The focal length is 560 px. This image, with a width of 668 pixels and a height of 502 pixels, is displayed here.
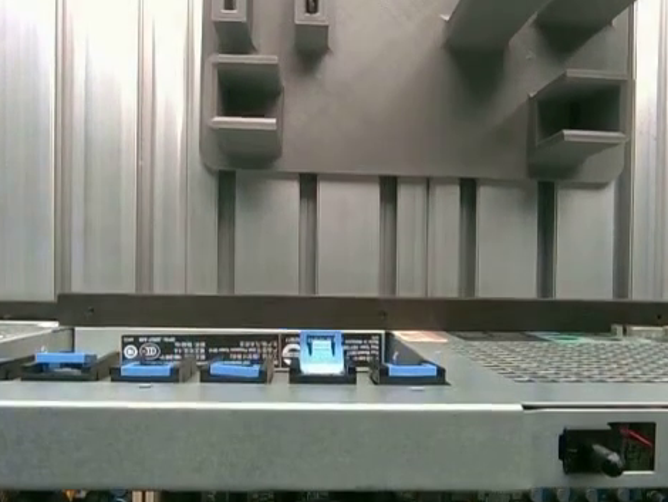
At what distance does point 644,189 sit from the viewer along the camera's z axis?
287mm

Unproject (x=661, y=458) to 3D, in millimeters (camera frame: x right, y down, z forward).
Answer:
(65, 41, 107)

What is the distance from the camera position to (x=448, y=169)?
278 millimetres

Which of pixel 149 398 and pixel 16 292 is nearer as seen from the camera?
pixel 149 398

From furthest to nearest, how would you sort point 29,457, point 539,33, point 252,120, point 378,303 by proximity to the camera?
point 539,33
point 378,303
point 252,120
point 29,457

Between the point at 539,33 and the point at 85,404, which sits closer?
the point at 85,404

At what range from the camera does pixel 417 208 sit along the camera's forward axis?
27.9 cm

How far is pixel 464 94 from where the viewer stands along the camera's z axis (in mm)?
278

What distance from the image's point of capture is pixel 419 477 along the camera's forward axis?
104mm

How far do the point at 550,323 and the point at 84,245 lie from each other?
225 mm

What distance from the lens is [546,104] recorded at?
270 millimetres

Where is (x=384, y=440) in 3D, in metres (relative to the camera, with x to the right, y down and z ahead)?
(0.010, 0.036, 0.104)

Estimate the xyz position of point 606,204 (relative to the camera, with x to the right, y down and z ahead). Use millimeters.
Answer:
(138, -24, 285)

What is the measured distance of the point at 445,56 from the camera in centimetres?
27.8

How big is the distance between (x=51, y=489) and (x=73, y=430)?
0.012m

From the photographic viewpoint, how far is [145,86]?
0.901 feet

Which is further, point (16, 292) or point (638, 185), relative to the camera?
point (638, 185)

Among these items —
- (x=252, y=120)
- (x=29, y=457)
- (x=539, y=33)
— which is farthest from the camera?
(x=539, y=33)

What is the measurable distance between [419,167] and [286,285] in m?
0.087

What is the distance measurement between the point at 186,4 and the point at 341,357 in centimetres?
21.4

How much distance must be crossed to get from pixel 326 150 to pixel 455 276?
8.9 cm

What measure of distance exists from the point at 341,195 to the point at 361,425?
0.600ft

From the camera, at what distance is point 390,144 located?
0.276m
